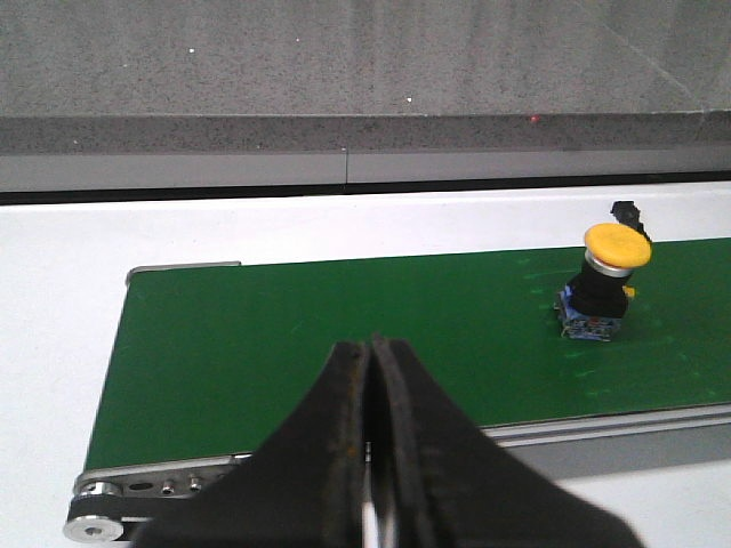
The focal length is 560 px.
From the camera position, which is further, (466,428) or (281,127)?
(281,127)

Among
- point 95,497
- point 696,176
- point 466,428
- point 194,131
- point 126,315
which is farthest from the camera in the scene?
point 696,176

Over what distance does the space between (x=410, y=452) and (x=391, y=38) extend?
2.246 ft

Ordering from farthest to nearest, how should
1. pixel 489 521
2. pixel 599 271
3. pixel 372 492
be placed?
1. pixel 599 271
2. pixel 372 492
3. pixel 489 521

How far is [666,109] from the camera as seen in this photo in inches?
22.93

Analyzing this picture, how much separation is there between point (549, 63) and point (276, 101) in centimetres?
33.1

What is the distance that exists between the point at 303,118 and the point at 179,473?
0.343 meters

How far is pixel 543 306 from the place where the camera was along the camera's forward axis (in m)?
0.393

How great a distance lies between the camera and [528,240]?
56.1 centimetres

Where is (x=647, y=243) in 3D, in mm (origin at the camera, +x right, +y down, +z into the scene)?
(168, -3, 337)

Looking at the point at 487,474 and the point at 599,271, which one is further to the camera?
the point at 599,271

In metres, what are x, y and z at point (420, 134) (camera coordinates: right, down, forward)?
(0.054, -0.115, 0.561)

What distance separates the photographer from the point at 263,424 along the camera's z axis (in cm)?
31.4

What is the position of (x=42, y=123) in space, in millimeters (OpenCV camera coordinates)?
(-290, -112, 507)

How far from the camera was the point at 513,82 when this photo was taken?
0.613 metres

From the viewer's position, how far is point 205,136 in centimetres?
53.5

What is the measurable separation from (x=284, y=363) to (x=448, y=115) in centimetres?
31.6

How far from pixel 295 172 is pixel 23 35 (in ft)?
1.163

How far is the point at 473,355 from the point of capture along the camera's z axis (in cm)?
35.8

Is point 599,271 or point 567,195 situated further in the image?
point 567,195

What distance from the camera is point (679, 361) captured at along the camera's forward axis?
1.182ft

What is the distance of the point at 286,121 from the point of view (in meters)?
0.534

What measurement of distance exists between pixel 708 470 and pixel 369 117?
392 millimetres
